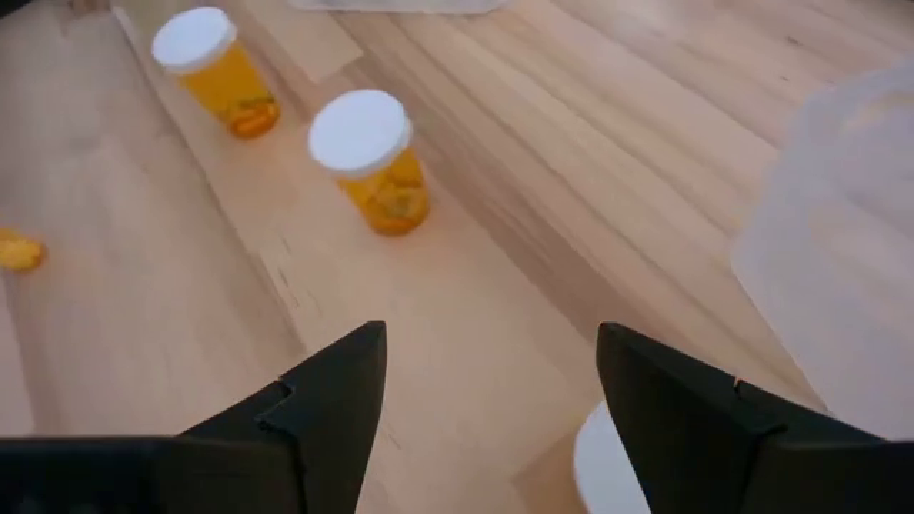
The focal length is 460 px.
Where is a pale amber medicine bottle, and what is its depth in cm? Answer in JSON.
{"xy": [360, 134], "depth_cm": 20.1}
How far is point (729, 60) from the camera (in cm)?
26.7
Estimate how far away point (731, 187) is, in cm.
23.3
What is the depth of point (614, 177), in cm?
24.6
